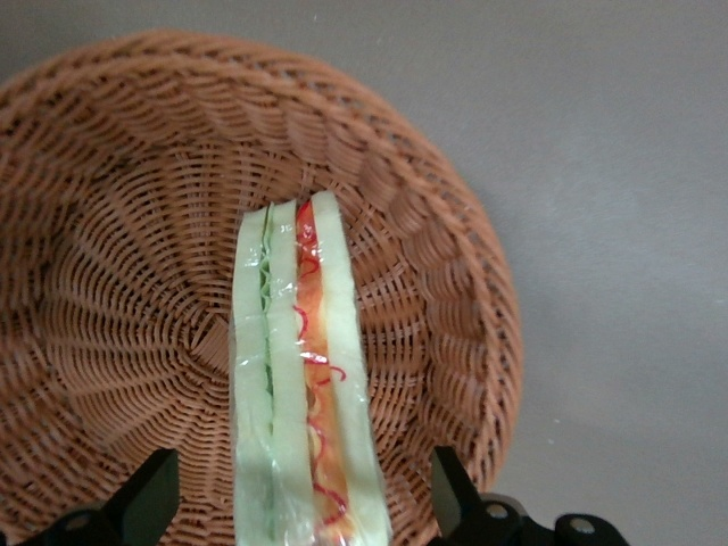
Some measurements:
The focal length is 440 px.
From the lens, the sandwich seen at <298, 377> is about 16.1cm away.
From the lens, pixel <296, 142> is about 20.6cm away.
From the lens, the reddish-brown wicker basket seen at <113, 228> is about 22.9cm away.
